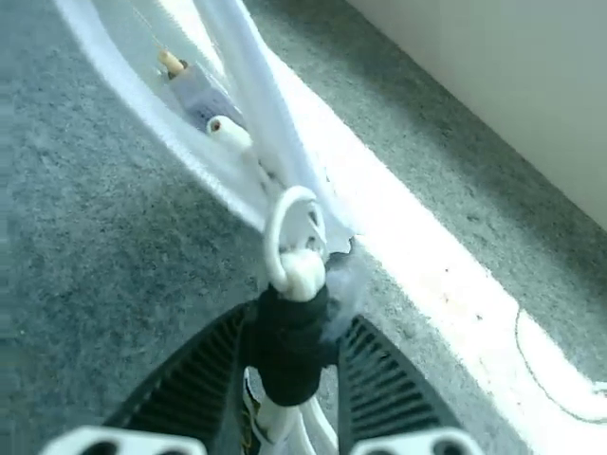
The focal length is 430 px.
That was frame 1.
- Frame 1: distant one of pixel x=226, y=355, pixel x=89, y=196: pixel x=89, y=196
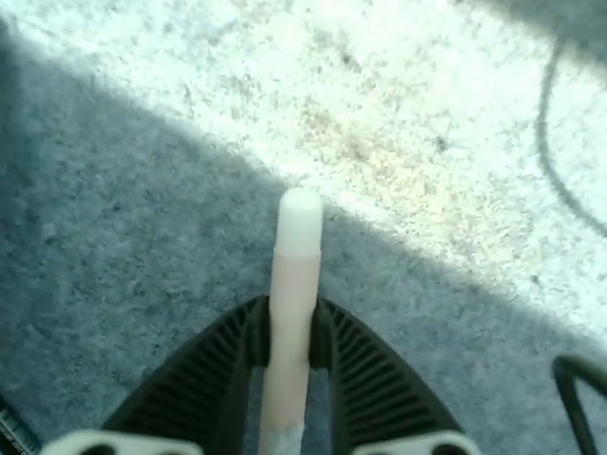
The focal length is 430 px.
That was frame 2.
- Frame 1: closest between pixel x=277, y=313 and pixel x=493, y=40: pixel x=277, y=313
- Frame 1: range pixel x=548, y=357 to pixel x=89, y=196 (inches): 12
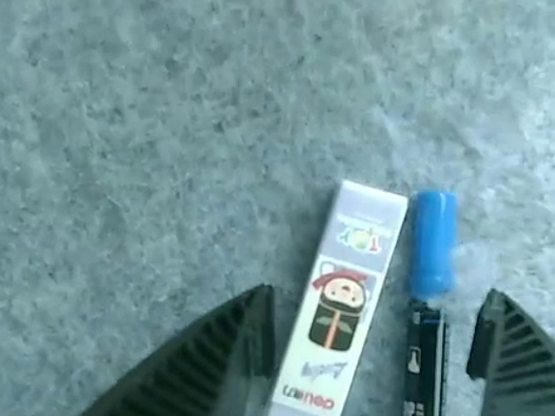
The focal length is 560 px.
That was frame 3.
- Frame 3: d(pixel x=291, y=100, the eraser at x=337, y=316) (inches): 2
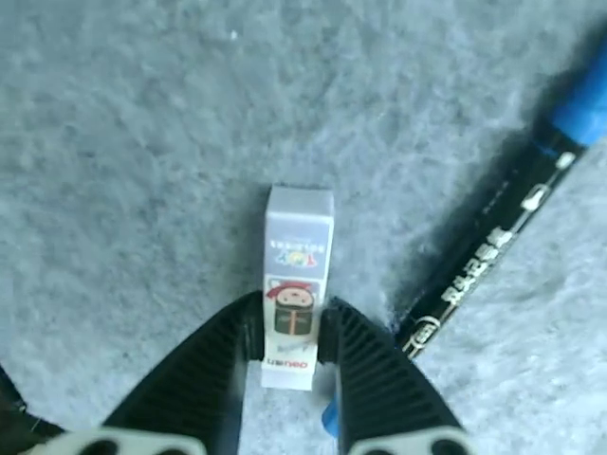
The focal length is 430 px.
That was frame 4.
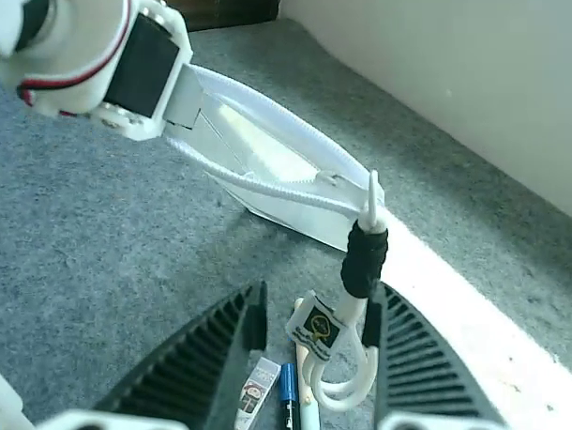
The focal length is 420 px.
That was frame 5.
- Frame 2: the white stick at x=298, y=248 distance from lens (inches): 5
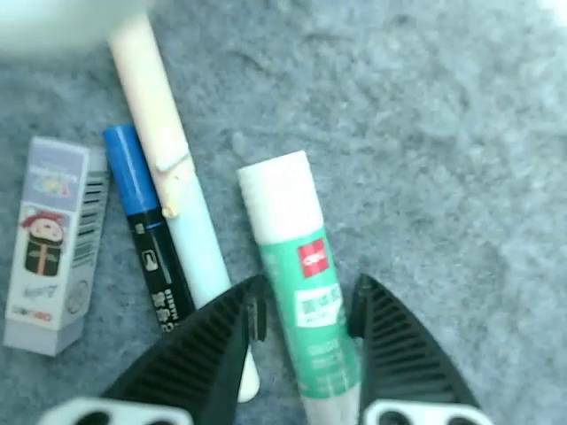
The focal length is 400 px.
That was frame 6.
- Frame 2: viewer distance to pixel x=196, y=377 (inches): 4
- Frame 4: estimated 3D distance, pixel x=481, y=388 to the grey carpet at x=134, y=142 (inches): 5
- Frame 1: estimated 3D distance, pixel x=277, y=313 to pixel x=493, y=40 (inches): 17
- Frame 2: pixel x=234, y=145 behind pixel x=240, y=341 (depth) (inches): 1
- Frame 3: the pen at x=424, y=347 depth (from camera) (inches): 5
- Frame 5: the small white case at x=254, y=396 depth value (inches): 10
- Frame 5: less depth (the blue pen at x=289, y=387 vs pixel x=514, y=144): blue pen at x=289, y=387
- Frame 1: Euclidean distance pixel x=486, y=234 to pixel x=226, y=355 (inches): 12
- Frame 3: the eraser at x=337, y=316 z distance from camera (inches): 5
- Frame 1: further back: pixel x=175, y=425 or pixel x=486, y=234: pixel x=486, y=234
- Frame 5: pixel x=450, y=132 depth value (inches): 21
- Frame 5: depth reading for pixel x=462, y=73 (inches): 20
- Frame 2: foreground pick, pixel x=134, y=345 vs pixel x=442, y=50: pixel x=442, y=50
